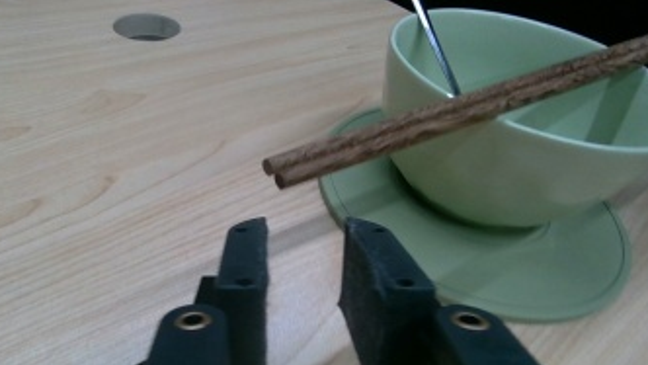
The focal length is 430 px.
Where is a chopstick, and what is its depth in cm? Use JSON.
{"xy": [319, 159], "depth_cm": 10.7}
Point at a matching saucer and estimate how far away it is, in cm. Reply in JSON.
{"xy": [543, 274], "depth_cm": 18.8}
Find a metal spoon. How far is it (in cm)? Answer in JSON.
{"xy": [422, 20], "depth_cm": 20.5}
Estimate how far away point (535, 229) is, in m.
0.208
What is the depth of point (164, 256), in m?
0.176
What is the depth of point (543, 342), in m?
0.169
